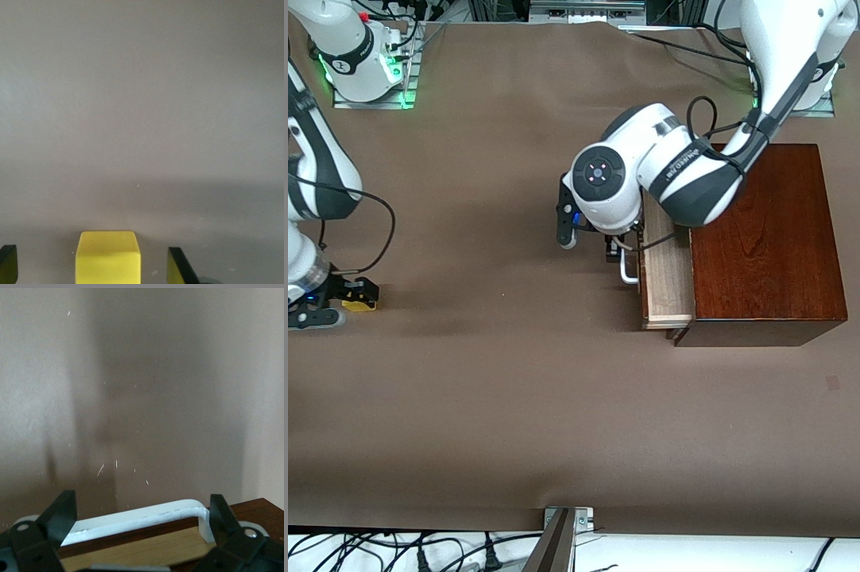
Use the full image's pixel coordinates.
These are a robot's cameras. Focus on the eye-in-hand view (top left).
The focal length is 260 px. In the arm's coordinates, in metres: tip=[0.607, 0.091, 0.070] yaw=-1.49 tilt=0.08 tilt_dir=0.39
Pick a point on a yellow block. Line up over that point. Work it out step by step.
Yellow block: at (108, 280)
Where the gripper would land: (101, 220)
Gap right in the picture ≈ 0.007 m
Gap up in the picture ≈ -0.036 m
Picture right, in the arm's axes = (cos(yaw), sin(yaw)) = (cos(-1.49), sin(-1.49)) = (0.081, -0.997)
Picture up, in the arm's axes = (-sin(yaw), cos(yaw)) = (0.997, 0.081)
Move = gap right · picture right + gap up · picture up = 0.007 · (0.081, -0.997) + (-0.036) · (0.997, 0.081) = (-0.035, -0.010) m
Target = tip + move = (0.607, 0.091) + (-0.035, -0.010) = (0.572, 0.081) m
Distance to move = √((-0.035)² + (-0.010)²) = 0.036 m
Lined up before moving (within 0.02 m)? 0.036 ≥ 0.02, so no
